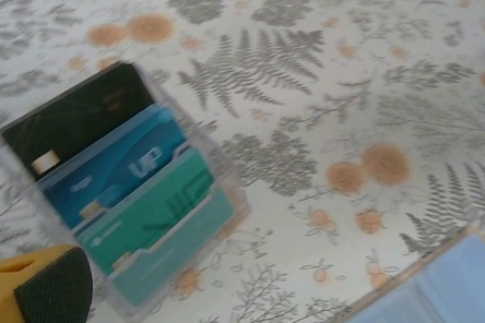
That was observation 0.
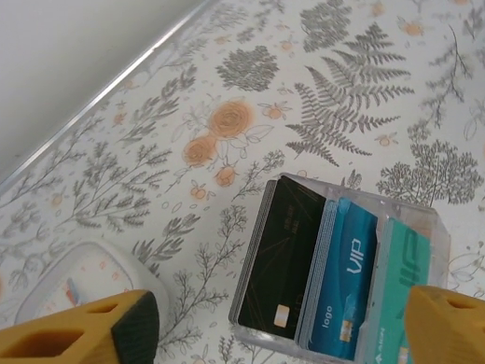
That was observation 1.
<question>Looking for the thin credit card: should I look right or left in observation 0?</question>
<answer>left</answer>
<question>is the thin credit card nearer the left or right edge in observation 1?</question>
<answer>right</answer>
